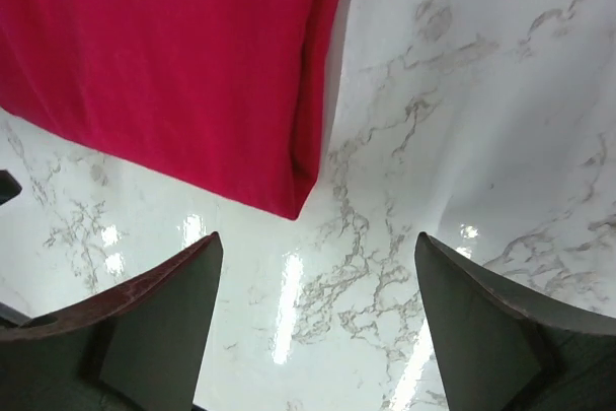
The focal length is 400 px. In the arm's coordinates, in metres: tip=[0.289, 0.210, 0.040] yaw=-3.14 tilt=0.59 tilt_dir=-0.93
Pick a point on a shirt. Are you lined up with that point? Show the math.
Shirt: at (172, 58)
Where the gripper would land: (343, 212)
Gap right in the image ≈ -0.071 m
Gap up in the image ≈ 0.065 m
Image right, in the arm's axes = (cos(yaw), sin(yaw)) = (cos(-3.14), sin(-3.14)) = (-1.000, -0.002)
Image up, in the arm's axes = (-sin(yaw), cos(yaw)) = (0.002, -1.000)
Move = gap right · image right + gap up · image up = -0.071 · (-1.000, -0.002) + 0.065 · (0.002, -1.000) = (0.071, -0.065) m
New position = tip + move = (0.289, 0.210) + (0.071, -0.065) = (0.360, 0.145) m
Length of the move = √(0.071² + (-0.065)²) = 0.096 m
Lined up (within 0.02 m)? 0.096 ≥ 0.02, so no
